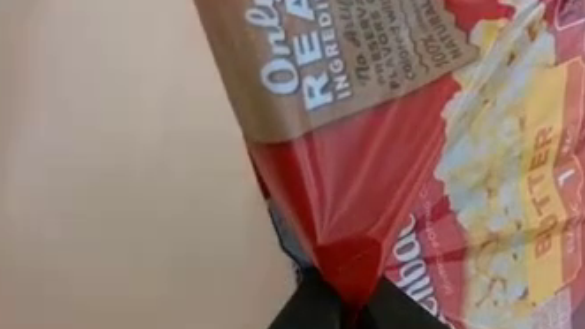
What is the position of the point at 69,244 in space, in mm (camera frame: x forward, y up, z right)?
(169, -24, -66)

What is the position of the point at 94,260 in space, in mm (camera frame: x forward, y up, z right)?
(172, -29, -60)

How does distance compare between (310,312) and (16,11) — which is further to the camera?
(16,11)

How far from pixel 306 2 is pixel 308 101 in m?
0.017

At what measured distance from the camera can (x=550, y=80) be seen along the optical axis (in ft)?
0.449

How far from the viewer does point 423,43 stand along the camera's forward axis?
0.106 m

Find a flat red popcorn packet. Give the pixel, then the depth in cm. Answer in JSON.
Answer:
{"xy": [432, 119], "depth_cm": 10.5}

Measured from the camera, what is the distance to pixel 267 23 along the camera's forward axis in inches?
3.70

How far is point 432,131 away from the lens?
0.105 m

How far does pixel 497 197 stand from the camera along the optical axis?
13.6cm

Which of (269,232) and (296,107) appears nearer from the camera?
(296,107)

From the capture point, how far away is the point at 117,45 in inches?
7.29

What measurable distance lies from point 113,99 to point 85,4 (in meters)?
0.031

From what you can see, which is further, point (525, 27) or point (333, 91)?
point (525, 27)

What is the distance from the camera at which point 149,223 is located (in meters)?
0.181

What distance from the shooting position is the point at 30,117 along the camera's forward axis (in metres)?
0.170

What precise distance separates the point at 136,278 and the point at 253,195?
0.159 ft

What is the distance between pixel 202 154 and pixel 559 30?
11.3cm
